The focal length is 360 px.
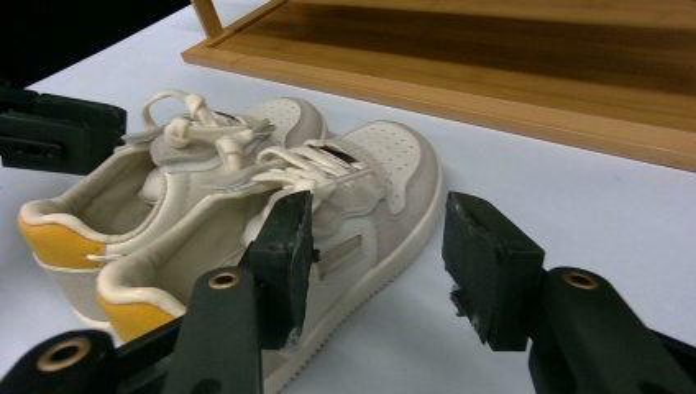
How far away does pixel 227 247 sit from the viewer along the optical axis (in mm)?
134

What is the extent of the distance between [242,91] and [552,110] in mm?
242

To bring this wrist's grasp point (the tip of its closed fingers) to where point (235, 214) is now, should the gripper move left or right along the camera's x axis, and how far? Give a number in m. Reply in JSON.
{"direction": "left", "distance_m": 0.050}

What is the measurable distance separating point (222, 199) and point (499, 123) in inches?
6.85

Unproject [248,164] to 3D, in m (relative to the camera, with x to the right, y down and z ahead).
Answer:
(-0.039, -0.012, 0.141)

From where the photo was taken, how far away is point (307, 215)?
92mm

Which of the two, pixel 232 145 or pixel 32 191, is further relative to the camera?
pixel 32 191

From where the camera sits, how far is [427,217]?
0.543 ft

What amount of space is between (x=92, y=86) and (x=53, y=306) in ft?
0.926

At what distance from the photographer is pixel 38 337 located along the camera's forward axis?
17.6 cm

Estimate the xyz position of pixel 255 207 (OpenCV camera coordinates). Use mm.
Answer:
(-34, 4, 131)

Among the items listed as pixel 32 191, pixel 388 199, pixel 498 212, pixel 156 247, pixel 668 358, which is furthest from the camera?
pixel 32 191

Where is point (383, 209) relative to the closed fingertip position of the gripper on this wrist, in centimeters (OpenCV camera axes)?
(0.6, -0.1, 3.4)

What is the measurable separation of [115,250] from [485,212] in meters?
0.121

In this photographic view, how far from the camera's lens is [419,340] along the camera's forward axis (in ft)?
0.479

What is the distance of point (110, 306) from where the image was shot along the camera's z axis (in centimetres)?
8.6

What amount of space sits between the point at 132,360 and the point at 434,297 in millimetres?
123

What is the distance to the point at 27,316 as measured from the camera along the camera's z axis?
0.186 metres

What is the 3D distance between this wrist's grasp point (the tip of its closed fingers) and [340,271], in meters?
0.032

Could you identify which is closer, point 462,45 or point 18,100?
point 18,100

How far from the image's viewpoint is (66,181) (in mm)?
263

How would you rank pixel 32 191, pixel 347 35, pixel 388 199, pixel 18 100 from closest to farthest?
1. pixel 388 199
2. pixel 18 100
3. pixel 32 191
4. pixel 347 35

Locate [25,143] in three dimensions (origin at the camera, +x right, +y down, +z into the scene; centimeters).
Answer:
(-14.0, -2.3, 15.4)

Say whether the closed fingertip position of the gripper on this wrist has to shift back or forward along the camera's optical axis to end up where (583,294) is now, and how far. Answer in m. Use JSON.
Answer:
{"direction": "back", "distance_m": 0.049}

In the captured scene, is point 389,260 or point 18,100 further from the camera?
point 18,100

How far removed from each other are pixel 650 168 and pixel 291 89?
0.816 feet

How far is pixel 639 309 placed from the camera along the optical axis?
140 millimetres
